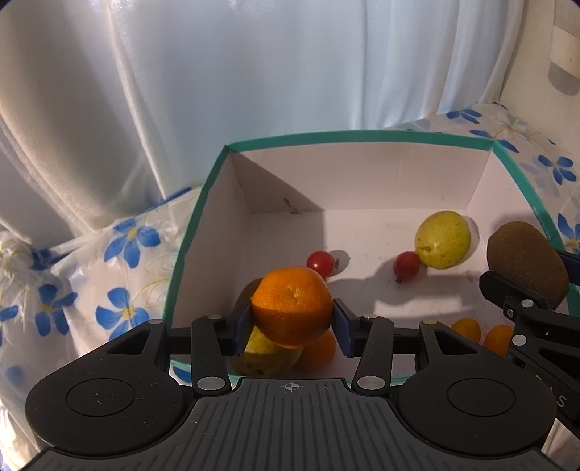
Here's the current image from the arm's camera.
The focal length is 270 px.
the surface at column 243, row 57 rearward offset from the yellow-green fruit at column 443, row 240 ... 40 mm
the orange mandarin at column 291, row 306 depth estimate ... 123 mm
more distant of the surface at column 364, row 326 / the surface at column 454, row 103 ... the surface at column 454, row 103
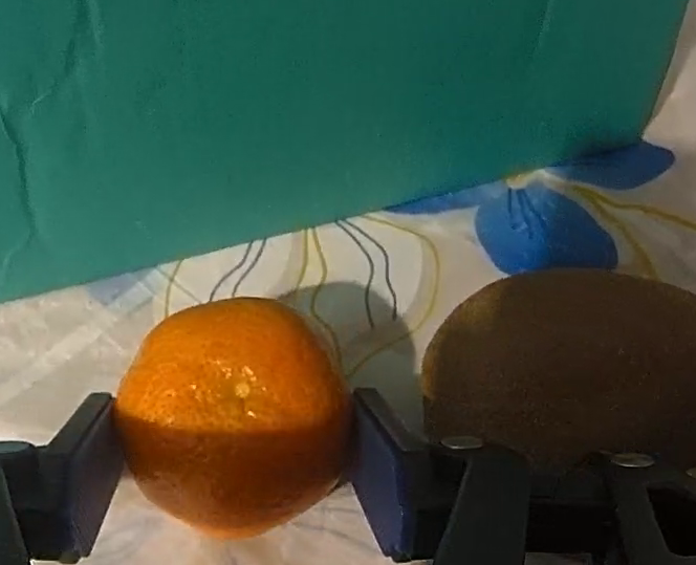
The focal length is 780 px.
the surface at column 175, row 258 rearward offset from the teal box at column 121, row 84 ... 49 mm
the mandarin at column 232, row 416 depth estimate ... 124 mm
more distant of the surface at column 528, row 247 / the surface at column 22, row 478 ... the surface at column 528, row 247
